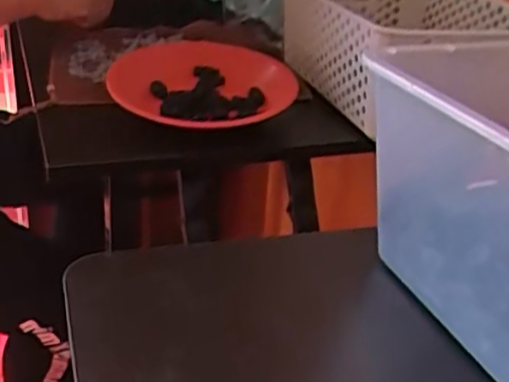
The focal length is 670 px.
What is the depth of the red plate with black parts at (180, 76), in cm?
72.7
